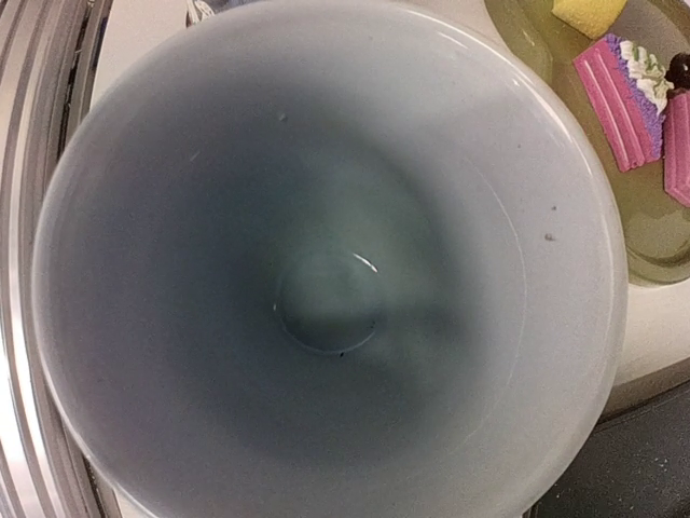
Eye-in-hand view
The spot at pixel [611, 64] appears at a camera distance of 13.7 centimeters.
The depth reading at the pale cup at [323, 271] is 12.8 centimeters.
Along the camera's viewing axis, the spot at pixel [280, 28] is 5.3 centimeters out.
